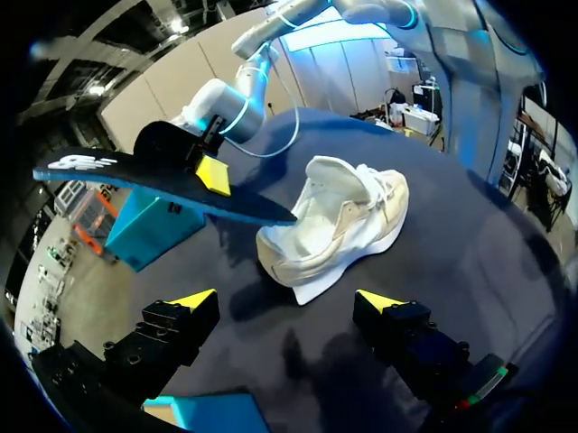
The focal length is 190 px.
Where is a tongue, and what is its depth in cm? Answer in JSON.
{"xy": [331, 171], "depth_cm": 20.8}
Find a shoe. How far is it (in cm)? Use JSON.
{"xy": [349, 209], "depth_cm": 21.3}
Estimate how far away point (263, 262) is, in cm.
22.6
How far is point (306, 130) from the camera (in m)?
0.69
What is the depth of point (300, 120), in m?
0.80
